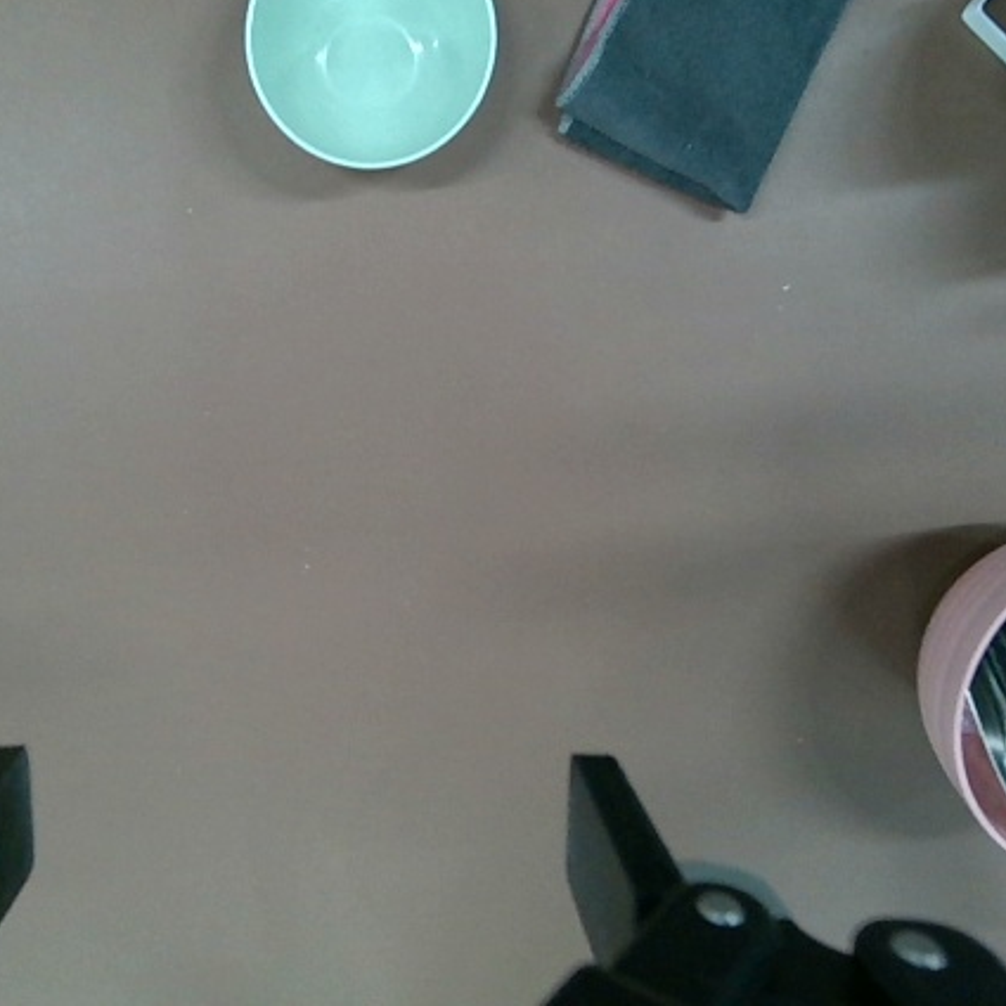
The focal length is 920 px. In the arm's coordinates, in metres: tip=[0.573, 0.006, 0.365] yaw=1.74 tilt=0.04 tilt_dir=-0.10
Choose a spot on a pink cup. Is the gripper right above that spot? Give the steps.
Pink cup: at (981, 602)
Spot straight below the gripper: (349, 446)
Error right in the image ≈ 0.325 m
Error up in the image ≈ -0.075 m
Image right, in the arm's axes = (cos(yaw), sin(yaw)) = (cos(1.74), sin(1.74)) = (-0.168, 0.986)
Image up, in the arm's axes = (-sin(yaw), cos(yaw)) = (-0.986, -0.168)
Move = error right × image right + error up × image up = 0.325 × (-0.168, 0.986) + (-0.075) × (-0.986, -0.168) = (0.019, 0.333) m
Goal = tip + move = (0.573, 0.006) + (0.019, 0.333) = (0.592, 0.339) m
Distance to move = √(0.019² + 0.333²) = 0.334 m
Lined up (within 0.02 m)? 0.334 ≥ 0.02, so no
